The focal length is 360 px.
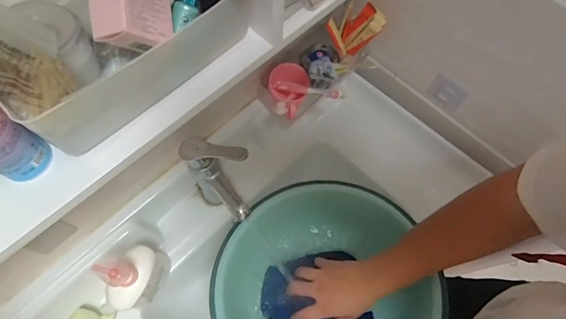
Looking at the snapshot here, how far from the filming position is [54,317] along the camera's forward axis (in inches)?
23.24

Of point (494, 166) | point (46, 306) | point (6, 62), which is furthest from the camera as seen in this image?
point (494, 166)

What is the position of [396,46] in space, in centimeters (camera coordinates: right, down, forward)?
(22.0, -21.9, 69.1)

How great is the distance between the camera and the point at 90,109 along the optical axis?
302 mm

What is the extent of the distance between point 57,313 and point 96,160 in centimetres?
38.4

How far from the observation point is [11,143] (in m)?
0.297

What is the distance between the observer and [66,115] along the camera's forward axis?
0.956ft

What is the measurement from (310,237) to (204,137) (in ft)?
0.906

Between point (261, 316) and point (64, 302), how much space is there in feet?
1.084

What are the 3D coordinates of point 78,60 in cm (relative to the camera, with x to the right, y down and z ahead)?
(-17.2, -8.4, 30.0)

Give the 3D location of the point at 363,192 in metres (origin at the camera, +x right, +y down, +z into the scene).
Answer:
(0.137, 0.055, 0.606)

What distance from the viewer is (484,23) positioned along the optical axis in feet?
1.796

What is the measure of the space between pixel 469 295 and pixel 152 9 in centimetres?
75.7

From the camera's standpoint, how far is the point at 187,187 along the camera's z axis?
27.59 inches

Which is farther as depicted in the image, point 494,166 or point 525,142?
point 494,166

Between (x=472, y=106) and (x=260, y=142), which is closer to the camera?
(x=472, y=106)

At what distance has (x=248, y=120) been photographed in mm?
722

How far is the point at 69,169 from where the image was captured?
35.8 centimetres

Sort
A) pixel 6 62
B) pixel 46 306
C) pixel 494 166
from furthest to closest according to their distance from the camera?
1. pixel 494 166
2. pixel 46 306
3. pixel 6 62

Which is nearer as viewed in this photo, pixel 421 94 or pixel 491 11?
pixel 491 11

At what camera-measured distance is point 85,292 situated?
61.0 cm

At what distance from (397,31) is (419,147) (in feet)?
0.795

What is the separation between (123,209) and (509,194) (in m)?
0.587
